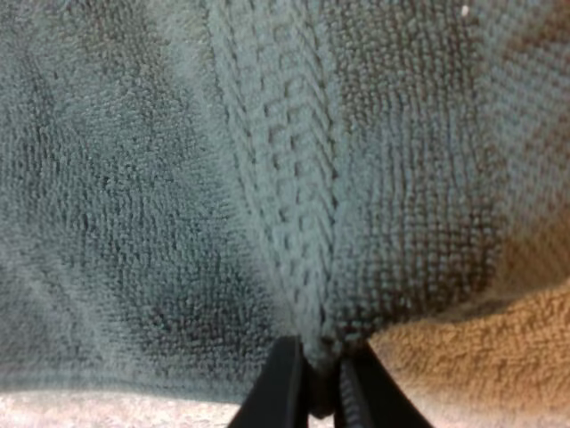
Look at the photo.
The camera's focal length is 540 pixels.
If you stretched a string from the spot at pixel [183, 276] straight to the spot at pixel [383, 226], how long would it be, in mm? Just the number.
56

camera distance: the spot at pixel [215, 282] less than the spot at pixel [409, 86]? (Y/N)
N

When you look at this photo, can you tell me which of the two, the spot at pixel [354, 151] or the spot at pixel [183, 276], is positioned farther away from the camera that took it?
spot at pixel [183, 276]

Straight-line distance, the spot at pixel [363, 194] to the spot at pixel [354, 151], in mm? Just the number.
8

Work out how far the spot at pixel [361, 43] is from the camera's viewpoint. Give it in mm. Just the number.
101

